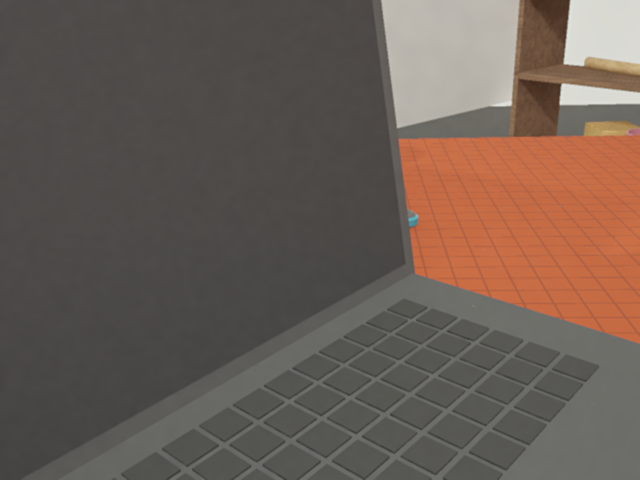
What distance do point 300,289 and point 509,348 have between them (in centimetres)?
10.8

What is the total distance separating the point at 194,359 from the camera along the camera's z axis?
30.4cm

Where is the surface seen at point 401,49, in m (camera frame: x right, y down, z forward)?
(0.479, -1.119, 4.032)

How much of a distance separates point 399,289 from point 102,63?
21.5cm

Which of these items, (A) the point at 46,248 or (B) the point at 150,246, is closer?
(A) the point at 46,248

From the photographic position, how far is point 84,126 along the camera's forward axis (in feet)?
0.847

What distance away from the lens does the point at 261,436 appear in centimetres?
28.0

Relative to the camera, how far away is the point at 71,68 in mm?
253

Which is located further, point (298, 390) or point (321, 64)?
point (321, 64)

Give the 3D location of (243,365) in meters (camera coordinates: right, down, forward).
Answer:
(-0.036, 0.060, 0.326)

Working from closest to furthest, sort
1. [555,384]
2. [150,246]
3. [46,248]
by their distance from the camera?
[46,248] → [150,246] → [555,384]

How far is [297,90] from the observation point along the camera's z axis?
13.36 inches

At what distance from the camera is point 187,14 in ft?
0.947

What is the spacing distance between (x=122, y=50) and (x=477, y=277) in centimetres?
27.0

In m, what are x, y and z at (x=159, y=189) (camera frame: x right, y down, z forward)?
(-0.066, -0.021, 0.284)

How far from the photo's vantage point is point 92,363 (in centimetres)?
26.7

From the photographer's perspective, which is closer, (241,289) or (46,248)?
(46,248)

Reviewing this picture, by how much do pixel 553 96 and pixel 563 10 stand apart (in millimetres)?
194

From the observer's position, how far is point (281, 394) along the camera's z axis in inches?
12.10

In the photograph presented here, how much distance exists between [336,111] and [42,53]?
15.9cm

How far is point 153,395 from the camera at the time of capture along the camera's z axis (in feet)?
0.949

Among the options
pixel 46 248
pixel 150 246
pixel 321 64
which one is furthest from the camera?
pixel 321 64

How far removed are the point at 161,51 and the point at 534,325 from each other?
22.9 cm
